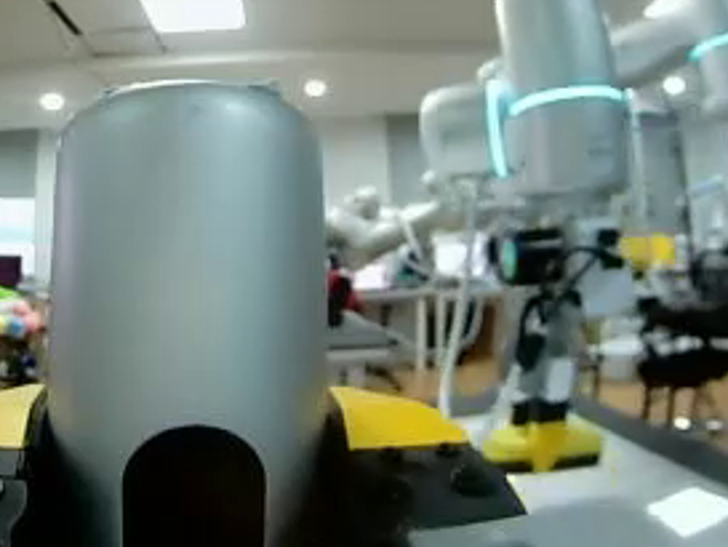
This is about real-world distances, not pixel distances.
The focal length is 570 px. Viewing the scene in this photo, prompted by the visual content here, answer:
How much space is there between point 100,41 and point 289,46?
1392mm

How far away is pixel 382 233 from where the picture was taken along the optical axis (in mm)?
1816

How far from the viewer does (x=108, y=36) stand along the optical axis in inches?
130.14

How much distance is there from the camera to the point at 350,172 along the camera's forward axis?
516.3 cm

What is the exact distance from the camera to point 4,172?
4530 millimetres

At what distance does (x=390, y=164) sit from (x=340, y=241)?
348.3 cm

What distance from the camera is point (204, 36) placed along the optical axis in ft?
11.497

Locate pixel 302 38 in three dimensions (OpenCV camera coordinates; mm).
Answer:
(-393, -1657, 3761)

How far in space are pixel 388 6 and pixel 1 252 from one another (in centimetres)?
411.9

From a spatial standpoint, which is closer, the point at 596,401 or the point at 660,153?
the point at 596,401

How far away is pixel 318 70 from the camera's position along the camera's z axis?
4245 millimetres

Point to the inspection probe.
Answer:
(185, 294)

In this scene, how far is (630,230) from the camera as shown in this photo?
4732 millimetres

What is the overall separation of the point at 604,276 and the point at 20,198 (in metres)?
5.396

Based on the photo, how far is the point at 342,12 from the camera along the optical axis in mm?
3410

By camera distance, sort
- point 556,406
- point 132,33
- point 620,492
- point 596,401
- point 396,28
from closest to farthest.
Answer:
point 556,406, point 620,492, point 596,401, point 132,33, point 396,28

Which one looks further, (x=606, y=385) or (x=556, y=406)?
(x=606, y=385)

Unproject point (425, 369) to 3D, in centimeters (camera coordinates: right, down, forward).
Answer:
(56.2, 84.6, 493.6)
